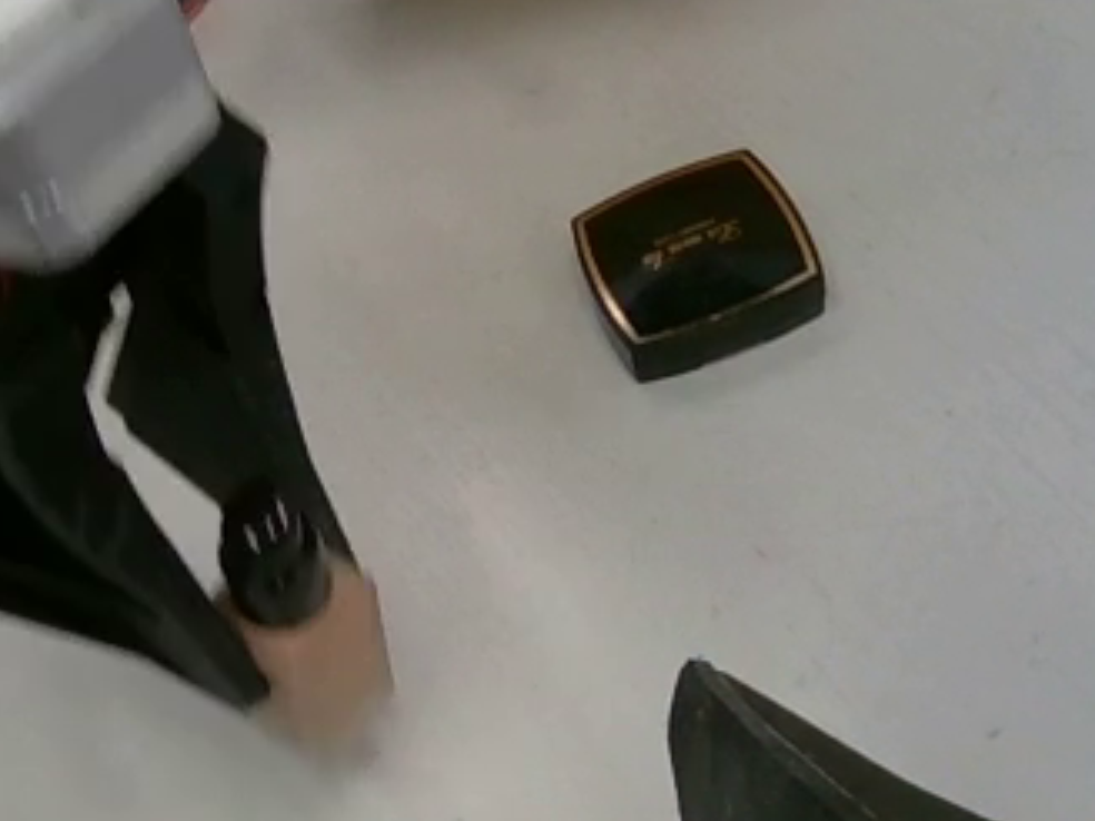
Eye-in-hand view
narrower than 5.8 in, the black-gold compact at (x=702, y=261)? yes
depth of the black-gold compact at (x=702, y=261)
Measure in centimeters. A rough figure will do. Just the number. 40
